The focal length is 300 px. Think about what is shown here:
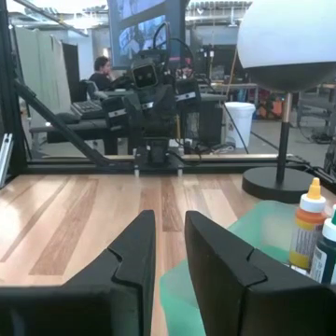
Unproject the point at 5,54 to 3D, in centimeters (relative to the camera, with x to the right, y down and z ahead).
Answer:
(-37.5, -26.3, 66.7)

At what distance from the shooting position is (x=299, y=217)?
394 millimetres

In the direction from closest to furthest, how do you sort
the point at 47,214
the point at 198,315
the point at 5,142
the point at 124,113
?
the point at 198,315 < the point at 47,214 < the point at 124,113 < the point at 5,142

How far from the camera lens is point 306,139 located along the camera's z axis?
16.295ft

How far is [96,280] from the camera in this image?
2.32 inches

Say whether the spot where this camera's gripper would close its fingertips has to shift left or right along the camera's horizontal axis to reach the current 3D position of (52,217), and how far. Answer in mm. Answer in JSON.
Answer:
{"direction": "left", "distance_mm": 210}

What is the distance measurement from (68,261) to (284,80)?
18.86 inches

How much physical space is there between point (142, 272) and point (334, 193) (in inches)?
27.16

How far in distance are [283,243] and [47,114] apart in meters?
0.582

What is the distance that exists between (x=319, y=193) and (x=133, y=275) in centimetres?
37.4

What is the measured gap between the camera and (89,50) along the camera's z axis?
446.3cm

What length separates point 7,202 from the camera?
1.956ft

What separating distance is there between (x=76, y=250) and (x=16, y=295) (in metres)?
0.434

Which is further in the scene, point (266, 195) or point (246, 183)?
point (246, 183)

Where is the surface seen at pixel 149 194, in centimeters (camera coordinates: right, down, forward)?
(-4.0, 5.7, 64.6)

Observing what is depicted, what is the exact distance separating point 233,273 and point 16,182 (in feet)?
2.451

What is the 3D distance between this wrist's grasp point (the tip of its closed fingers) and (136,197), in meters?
0.525

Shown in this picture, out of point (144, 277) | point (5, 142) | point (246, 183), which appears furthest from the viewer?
point (5, 142)

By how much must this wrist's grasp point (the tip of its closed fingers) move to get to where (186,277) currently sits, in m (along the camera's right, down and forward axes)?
(0.018, 0.092, 0.200)

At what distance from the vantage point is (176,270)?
0.302m

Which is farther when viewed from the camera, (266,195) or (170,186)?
(170,186)

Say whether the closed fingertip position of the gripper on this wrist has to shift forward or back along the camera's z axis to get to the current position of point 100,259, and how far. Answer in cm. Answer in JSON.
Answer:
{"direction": "back", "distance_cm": 4.1}

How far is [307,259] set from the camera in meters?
0.399

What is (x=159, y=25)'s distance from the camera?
107.3cm

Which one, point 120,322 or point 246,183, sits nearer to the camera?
point 120,322

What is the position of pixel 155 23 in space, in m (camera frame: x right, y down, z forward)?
(-0.047, -0.519, 1.091)

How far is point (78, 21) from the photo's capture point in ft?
13.592
